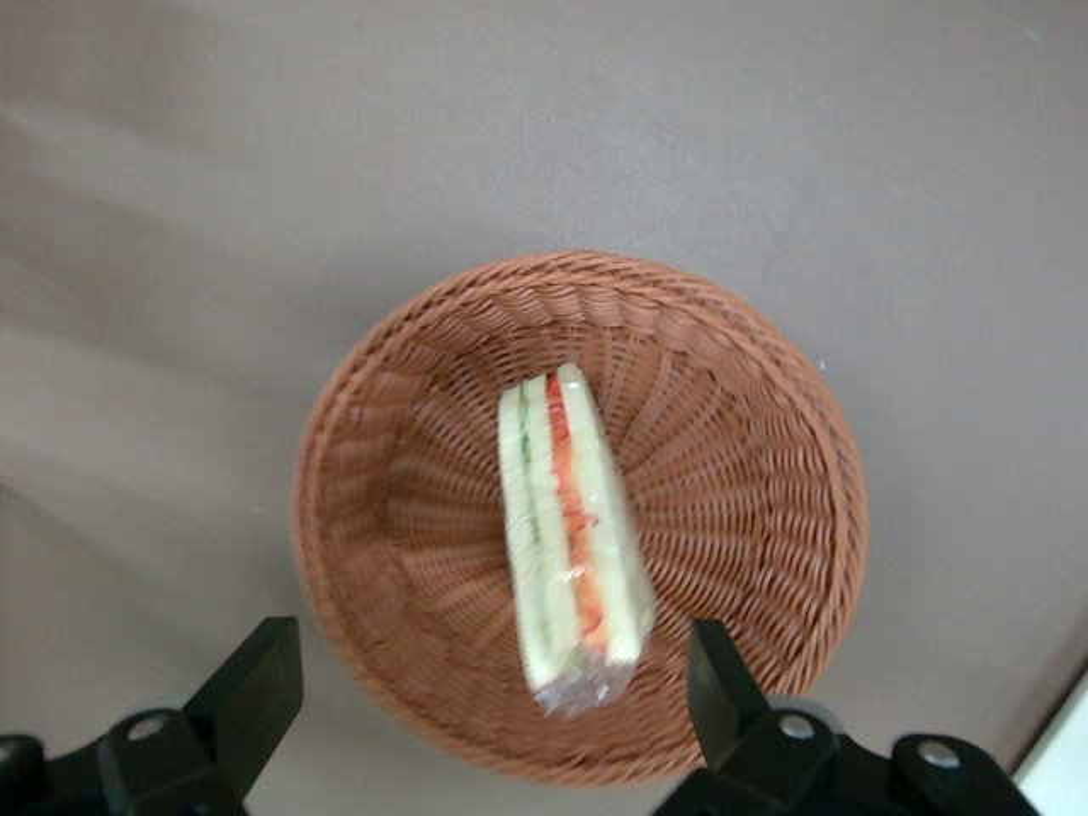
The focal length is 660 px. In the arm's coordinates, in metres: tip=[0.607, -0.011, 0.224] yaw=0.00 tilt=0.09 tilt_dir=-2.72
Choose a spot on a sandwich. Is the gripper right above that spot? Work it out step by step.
Sandwich: at (570, 534)
Going straight down, the gripper lands at: (546, 465)
Error right in the image ≈ 0.012 m
Error up in the image ≈ -0.025 m
Image right, in the arm's axes = (cos(yaw), sin(yaw)) = (cos(0.00), sin(0.00)) = (1.000, 0.000)
Image up, in the arm's axes = (-sin(yaw), cos(yaw)) = (0.000, 1.000)
Move = error right × image right + error up × image up = 0.012 × (1.000, 0.000) + (-0.025) × (0.000, 1.000) = (0.012, -0.025) m
Target = tip + move = (0.607, -0.011) + (0.012, -0.025) = (0.619, -0.036) m
Length of the move = √(0.012² + (-0.025)²) = 0.028 m
Lined up (within 0.02 m)? 0.028 ≥ 0.02, so no
